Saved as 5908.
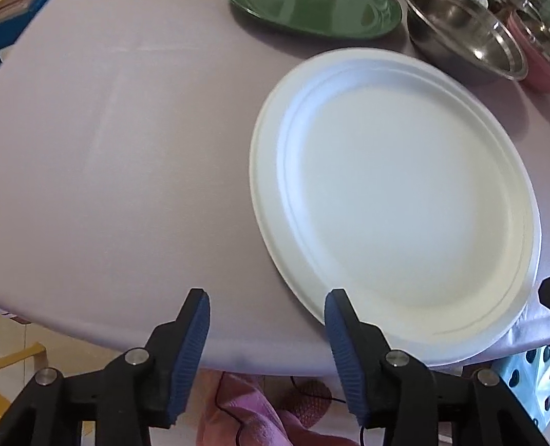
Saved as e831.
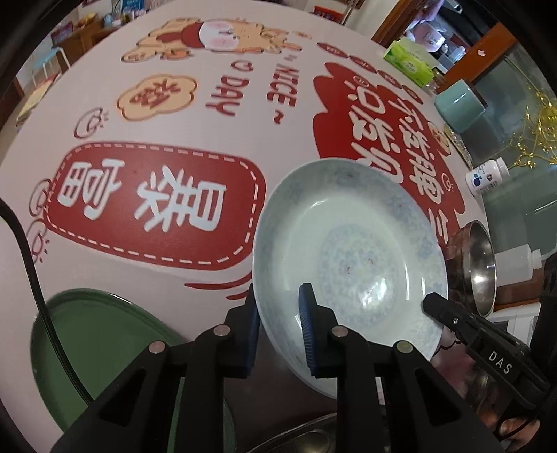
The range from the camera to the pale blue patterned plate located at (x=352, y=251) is 0.155 metres.
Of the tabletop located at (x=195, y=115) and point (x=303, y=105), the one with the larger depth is point (x=303, y=105).
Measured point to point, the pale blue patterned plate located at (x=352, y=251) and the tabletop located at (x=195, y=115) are 0.182 metres apart.
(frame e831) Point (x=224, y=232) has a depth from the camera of 0.148 metres.
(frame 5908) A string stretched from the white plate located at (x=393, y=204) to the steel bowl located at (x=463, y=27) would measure 0.258 metres.
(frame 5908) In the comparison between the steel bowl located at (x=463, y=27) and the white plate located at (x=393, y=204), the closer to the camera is the white plate.
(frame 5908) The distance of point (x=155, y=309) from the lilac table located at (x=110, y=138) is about 0.118 metres.
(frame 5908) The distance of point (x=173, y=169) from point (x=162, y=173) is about 0.008 metres.
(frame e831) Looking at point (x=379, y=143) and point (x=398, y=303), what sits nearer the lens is point (x=398, y=303).
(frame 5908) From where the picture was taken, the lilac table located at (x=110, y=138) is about 0.188 metres away.
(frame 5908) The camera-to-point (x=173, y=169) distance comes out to 0.185 metres.
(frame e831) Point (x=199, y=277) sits 0.135 metres from the camera.
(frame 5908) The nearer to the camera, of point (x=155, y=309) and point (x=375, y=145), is point (x=155, y=309).
